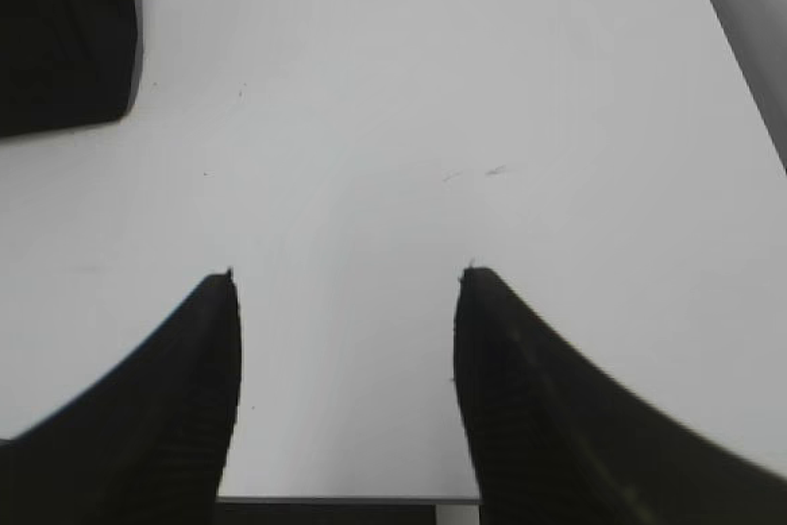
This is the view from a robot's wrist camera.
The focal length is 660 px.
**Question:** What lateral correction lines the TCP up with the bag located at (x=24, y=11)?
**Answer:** Left: 16.6cm

